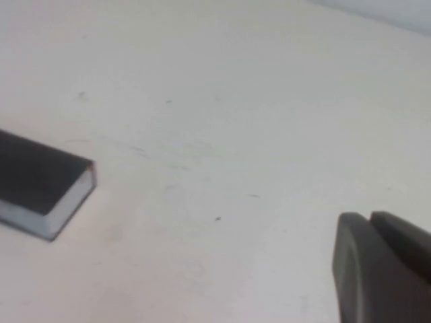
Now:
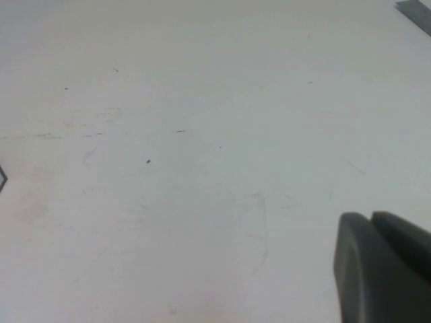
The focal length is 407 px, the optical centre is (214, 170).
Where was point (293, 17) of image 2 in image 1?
[397, 100]
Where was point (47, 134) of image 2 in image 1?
[139, 149]
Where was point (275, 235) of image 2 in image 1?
out of view
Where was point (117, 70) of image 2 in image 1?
[216, 100]
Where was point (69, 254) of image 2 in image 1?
[132, 290]
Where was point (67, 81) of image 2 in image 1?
[169, 94]
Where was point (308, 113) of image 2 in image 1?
hidden
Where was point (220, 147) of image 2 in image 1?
[288, 229]
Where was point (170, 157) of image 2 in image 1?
[241, 221]
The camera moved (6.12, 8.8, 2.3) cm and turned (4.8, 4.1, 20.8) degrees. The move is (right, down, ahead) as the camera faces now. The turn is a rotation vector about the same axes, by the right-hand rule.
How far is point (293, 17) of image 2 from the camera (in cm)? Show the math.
Match in image 1: (397, 100)
Lens distortion: small
Corrected for the turn = (397, 100) rotated by (-4.8, -4.1, -20.8) degrees = (332, 83)
Parallax in y = 83 - 17 = 66 px
Pixels from centre = 83 - 170 = -87 px
Depth = (focal length * move down - pixels from centre * move ahead) / parallax = (407 * 8.8 - (-87) * 2.3) / 66 = (3581.6 - (-200.1)) / 66 = 3781.7 / 66 = 57.3 cm
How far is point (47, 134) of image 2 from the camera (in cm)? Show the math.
Match in image 1: (139, 149)
Lens distortion: small
Corrected for the turn = (139, 149) rotated by (-4.8, -4.1, -20.8) degrees = (112, 216)
Parallax in y = 216 - 134 = 82 px
Pixels from centre = 216 - 170 = 46 px
Depth = (focal length * move down - pixels from centre * move ahead) / parallax = (407 * 8.8 - 46 * 2.3) / 82 = (3581.6 - 105.8) / 82 = 3475.8 / 82 = 42.4 cm
